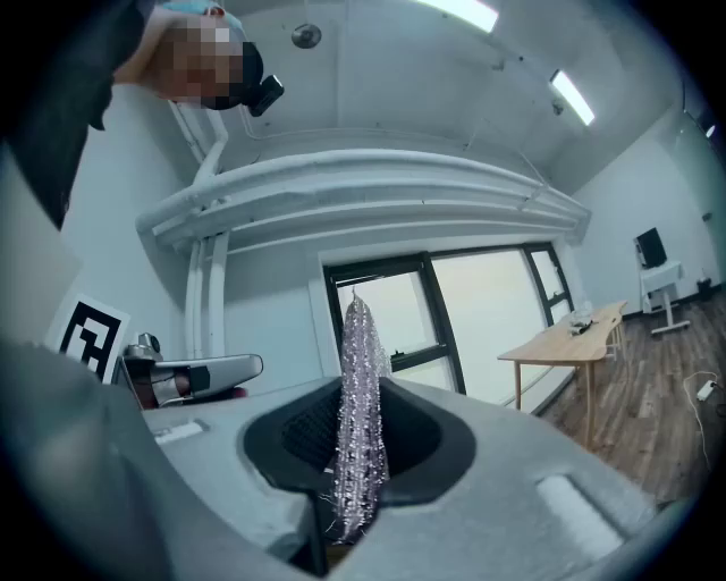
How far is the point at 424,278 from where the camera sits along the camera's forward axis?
1.481m

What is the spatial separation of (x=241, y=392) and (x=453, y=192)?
1.450 metres

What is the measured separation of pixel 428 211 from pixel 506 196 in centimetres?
76.9

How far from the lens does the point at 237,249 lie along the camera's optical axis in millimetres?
1072

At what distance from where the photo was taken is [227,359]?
0.413ft

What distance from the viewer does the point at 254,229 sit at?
105.6cm

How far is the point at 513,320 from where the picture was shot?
1521mm

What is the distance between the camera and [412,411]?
66 mm

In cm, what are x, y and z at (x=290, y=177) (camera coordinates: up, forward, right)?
(56.1, 71.1, -36.6)

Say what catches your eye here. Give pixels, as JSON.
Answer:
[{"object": "silvery mesh scrubbing cloth", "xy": [360, 342]}]

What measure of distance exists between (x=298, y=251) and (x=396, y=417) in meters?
1.195

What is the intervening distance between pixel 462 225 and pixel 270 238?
1.597 m

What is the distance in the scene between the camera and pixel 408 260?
150.5 cm

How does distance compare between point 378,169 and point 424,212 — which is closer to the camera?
point 378,169

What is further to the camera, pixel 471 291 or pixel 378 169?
pixel 471 291

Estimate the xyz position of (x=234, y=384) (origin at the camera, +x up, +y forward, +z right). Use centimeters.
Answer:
(-8.5, 12.2, -11.9)

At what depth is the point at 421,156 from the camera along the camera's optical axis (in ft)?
2.561

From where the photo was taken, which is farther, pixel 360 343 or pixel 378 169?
pixel 378 169
